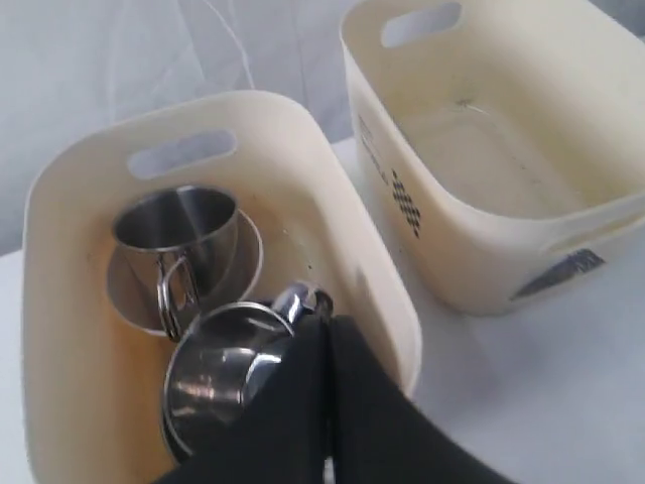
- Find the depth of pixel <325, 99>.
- 54.0 cm
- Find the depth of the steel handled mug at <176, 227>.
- 34.6 cm
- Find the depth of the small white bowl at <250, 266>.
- 35.7 cm
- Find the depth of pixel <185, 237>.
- 34.0 cm
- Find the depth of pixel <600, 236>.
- 29.2 cm
